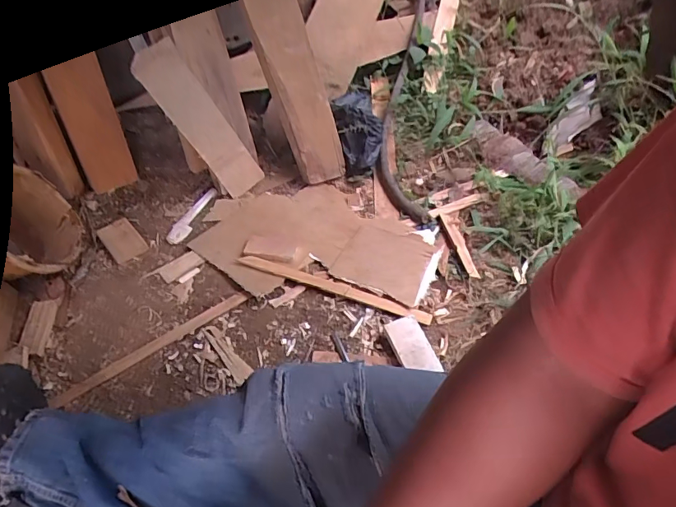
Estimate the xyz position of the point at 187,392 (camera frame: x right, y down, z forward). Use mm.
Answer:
(-264, 244, 806)

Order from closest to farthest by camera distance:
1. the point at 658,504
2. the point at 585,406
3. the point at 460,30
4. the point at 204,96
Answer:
the point at 658,504
the point at 585,406
the point at 204,96
the point at 460,30

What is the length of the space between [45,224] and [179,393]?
0.54m

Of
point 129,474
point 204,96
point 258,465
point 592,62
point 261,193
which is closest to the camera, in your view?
point 258,465

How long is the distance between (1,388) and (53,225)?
434mm

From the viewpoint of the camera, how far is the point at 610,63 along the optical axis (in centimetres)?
111.4

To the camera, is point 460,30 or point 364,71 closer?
point 364,71

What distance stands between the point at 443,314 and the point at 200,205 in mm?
642

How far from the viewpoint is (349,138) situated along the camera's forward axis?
1108mm

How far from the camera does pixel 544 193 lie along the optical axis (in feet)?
3.12

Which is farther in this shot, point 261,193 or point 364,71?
point 364,71

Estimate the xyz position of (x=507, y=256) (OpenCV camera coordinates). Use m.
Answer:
(0.341, 0.006, 0.917)

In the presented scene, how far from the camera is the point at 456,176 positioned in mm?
1119

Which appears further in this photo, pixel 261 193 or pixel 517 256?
pixel 261 193

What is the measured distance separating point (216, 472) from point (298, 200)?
0.69 m

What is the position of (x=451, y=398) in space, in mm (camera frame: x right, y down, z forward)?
(77, 98, 310)

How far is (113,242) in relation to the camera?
3.363ft

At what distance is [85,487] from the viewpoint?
0.60 m

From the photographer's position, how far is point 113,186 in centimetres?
117.2

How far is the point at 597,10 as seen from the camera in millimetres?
1376

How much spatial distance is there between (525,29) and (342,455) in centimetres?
159.1

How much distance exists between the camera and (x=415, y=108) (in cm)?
123.4

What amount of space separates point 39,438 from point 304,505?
41.3 centimetres
